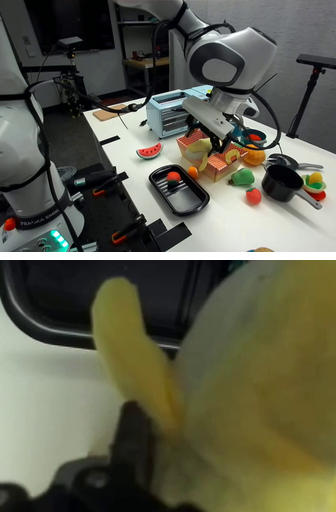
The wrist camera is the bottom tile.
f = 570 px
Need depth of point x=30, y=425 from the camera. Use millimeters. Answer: Approximately 366 mm.
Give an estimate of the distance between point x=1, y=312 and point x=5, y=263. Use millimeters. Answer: Approximately 42 mm.
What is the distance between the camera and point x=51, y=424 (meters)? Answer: Approximately 0.370 m.
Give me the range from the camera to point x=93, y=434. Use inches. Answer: Approximately 15.0 in.
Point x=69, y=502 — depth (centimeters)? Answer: Approximately 11.6 cm.
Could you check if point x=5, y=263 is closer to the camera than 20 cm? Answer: Nope.
